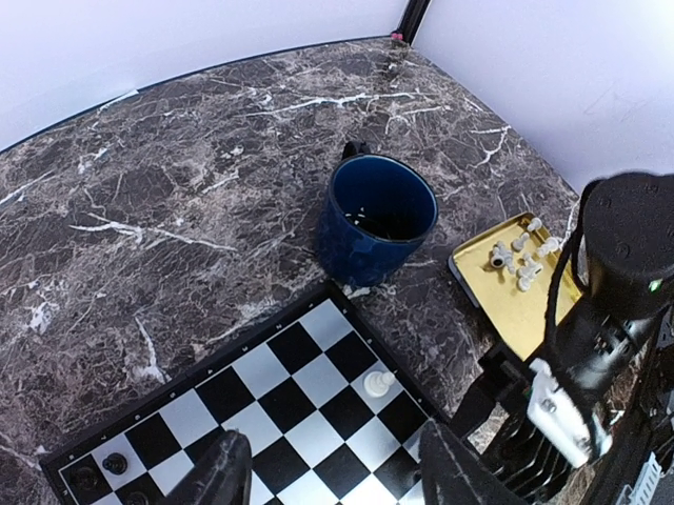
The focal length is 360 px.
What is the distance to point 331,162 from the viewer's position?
0.399 meters

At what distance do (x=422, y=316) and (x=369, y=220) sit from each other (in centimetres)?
10.5

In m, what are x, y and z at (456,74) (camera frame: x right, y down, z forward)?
(0.267, -0.374, 0.657)

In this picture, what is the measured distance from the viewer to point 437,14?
61.2 cm

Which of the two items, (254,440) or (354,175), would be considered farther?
(354,175)

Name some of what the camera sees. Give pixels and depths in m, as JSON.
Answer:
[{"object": "dark blue mug", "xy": [376, 219], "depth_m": 0.349}]

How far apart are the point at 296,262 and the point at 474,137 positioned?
1.171 ft

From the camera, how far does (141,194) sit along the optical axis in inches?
12.76

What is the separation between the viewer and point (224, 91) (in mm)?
429

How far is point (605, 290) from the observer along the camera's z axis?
5.37 inches

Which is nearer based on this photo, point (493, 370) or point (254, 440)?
point (493, 370)

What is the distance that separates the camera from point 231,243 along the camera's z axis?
12.56 inches

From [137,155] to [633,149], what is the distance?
728mm

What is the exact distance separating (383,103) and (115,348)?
0.452m

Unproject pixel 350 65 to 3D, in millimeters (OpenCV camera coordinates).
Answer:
(35, -301, 525)

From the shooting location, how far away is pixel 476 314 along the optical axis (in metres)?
0.338

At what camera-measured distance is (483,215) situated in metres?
0.413

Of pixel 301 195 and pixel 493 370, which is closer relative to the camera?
pixel 493 370
